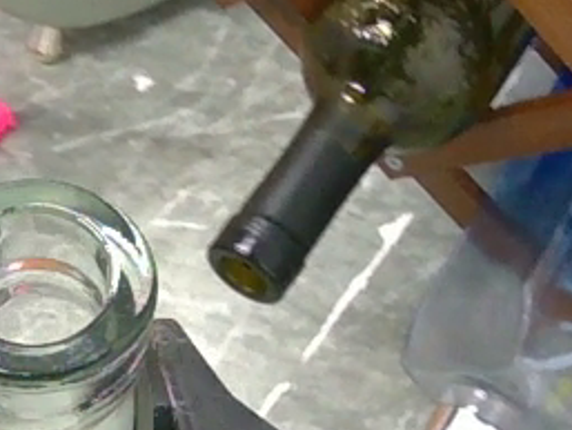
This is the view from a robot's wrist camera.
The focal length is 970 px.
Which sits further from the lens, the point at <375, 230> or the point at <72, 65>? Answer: point at <72, 65>
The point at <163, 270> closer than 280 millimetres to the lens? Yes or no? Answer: no
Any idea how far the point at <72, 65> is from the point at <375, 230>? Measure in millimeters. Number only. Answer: 219
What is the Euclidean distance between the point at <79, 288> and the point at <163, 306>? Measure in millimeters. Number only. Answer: 360
